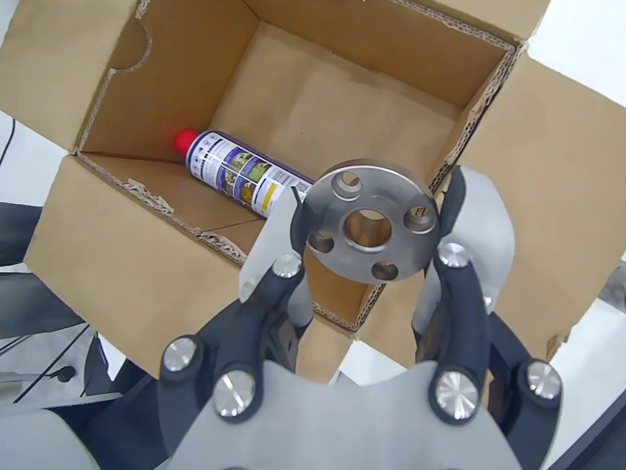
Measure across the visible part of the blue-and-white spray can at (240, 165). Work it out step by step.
Physical span ~ 5.9 cm
Endpoints: (226, 195), (250, 148)
Span in pixels = sqrt((250 - 226)**2 + (195 - 148)**2) = 53 px
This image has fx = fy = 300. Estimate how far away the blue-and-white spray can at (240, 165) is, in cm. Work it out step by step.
Distance from the camera = focal length * physical span / span in pixels = 300 * 5.9 / 53 = 33.4 cm
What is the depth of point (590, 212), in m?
0.184
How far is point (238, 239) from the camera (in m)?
0.262
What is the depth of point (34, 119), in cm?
25.5
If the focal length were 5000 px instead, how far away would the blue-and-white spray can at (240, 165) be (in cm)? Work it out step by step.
Distance from the camera = focal length * physical span / span in pixels = 5000 * 5.9 / 53 = 556.6 cm
